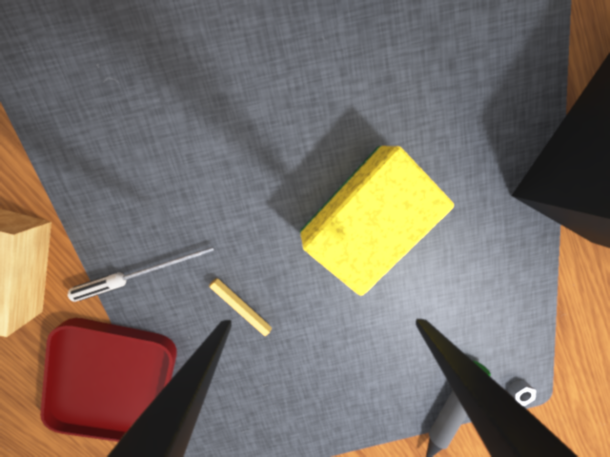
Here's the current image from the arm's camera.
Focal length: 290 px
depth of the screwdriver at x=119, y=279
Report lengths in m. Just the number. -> 0.212
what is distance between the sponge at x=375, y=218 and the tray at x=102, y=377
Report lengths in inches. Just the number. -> 10.2
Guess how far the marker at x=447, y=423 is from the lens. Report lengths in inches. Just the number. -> 10.7
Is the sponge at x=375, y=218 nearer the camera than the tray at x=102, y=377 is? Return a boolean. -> true
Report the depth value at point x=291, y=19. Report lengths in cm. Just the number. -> 18.1
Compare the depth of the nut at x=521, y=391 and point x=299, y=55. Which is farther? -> nut at x=521, y=391
